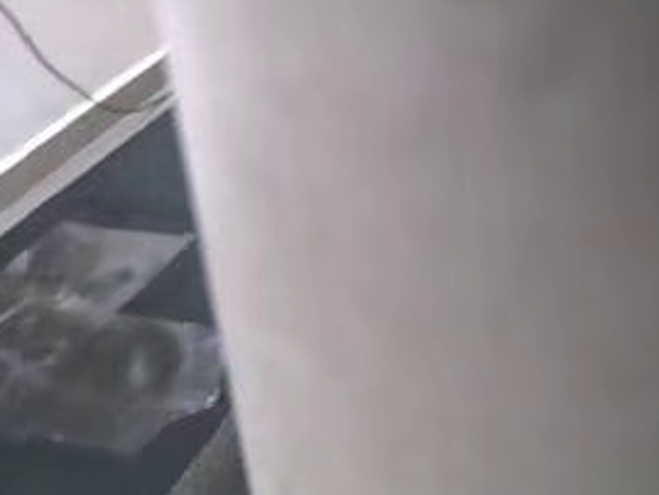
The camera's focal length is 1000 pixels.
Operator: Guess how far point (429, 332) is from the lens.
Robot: 6.1 cm
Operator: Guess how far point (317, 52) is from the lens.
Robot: 6.0 cm
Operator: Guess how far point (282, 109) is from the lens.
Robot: 6.3 cm
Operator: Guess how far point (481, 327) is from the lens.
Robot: 6.0 cm
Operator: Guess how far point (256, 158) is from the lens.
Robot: 6.5 cm
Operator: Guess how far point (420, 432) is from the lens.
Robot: 6.3 cm
